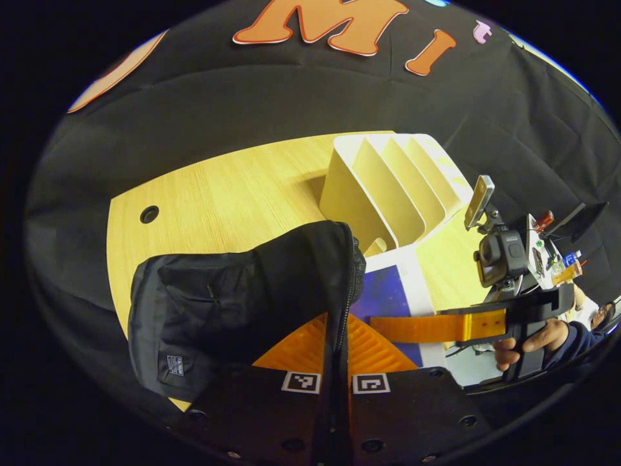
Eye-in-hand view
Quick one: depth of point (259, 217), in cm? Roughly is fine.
43 cm.

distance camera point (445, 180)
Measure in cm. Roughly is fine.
39 cm.

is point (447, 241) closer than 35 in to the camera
Yep.

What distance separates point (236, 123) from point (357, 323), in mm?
558 mm.

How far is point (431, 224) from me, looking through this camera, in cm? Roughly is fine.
40 cm.

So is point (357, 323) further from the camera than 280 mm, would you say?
Nope.

